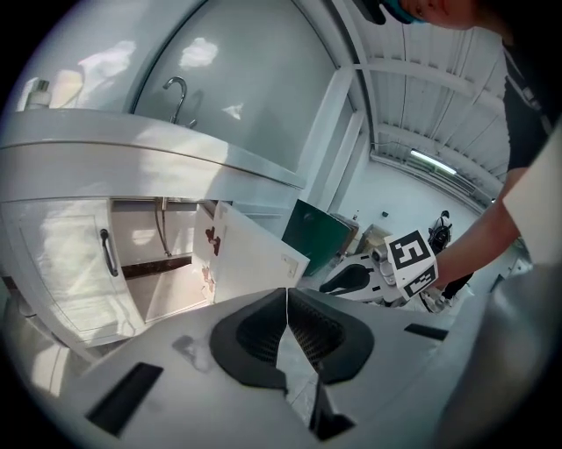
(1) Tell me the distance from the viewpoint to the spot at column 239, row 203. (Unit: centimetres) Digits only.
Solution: 37.2
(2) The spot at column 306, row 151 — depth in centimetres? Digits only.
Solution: 140.9
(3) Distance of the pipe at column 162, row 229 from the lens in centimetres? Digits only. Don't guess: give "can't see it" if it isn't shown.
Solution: 52.3
